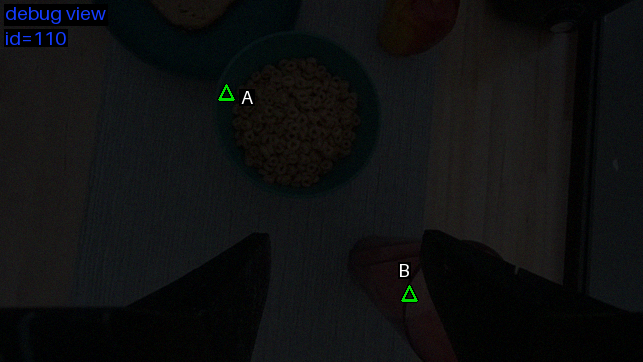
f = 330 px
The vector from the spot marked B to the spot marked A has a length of 22.5 cm.
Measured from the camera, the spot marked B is 21.3 cm away.
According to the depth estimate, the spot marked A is 29.5 cm from the camera.
